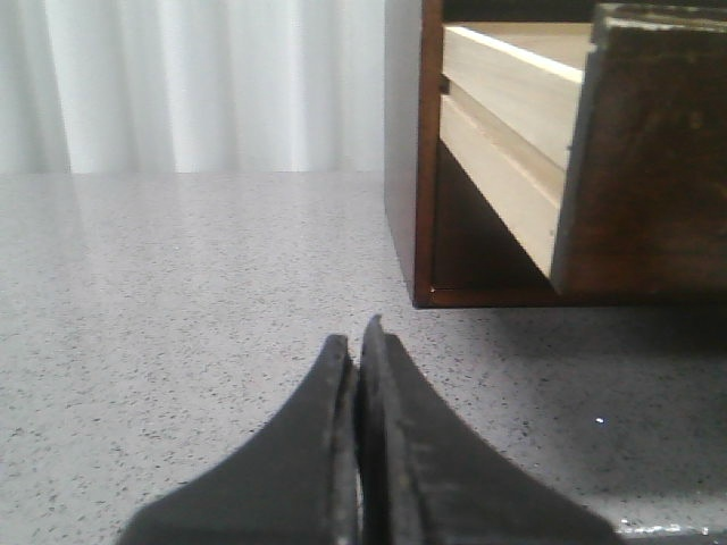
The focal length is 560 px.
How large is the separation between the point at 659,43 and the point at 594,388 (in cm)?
19.6

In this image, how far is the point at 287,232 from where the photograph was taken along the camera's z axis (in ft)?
1.719

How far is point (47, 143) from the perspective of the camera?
2.441 feet

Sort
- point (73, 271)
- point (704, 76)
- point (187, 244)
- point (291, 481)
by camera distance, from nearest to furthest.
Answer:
point (291, 481), point (704, 76), point (73, 271), point (187, 244)

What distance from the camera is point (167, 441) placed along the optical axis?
250 millimetres

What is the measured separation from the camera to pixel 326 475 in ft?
0.207

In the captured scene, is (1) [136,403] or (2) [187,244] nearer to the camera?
(1) [136,403]

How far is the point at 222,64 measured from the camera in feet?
2.322

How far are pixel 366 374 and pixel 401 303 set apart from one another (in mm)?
272

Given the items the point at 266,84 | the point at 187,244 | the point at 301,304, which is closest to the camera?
the point at 301,304

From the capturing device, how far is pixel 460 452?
0.226 ft

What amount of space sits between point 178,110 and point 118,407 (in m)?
0.535

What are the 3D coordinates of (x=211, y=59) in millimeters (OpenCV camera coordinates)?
(-192, -236, 705)

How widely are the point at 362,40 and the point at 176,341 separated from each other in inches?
19.85

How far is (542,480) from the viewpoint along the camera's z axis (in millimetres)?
227

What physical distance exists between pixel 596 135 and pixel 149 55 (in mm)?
676

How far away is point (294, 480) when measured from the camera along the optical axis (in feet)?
0.202

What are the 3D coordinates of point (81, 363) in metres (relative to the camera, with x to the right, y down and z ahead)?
(-0.157, 0.064, 0.311)

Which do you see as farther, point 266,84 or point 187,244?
point 266,84

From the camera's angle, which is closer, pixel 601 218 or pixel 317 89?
pixel 601 218

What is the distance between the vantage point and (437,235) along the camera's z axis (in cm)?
35.3

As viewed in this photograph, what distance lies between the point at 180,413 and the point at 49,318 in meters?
0.153

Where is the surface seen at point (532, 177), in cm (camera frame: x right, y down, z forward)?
(5.7, -2.4, 19.1)
